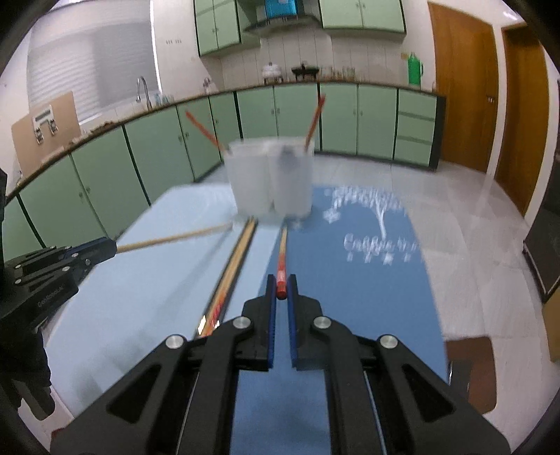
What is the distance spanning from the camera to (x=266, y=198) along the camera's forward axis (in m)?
0.384

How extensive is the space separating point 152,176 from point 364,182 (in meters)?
1.628

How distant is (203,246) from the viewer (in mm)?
340

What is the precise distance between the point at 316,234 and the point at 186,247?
0.721ft

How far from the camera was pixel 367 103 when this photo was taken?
157.6cm

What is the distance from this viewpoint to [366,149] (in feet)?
6.101

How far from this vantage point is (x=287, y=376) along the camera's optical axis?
6.83 inches

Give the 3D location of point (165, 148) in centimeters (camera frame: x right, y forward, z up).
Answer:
(-90.0, 141.9, 62.4)

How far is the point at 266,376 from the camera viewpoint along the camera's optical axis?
0.573 ft

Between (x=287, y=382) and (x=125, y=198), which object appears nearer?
(x=287, y=382)

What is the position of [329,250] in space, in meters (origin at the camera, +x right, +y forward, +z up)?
(0.070, 0.306, -0.031)

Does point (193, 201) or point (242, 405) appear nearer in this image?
point (242, 405)

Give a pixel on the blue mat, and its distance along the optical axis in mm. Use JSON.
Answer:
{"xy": [376, 224], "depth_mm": 342}

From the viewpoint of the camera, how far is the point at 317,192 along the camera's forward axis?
440mm

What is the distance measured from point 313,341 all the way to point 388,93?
2051mm

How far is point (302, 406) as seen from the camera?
146 mm

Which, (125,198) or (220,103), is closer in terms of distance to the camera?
(125,198)

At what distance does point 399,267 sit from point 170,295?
0.322 m

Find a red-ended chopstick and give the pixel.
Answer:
[282, 261]
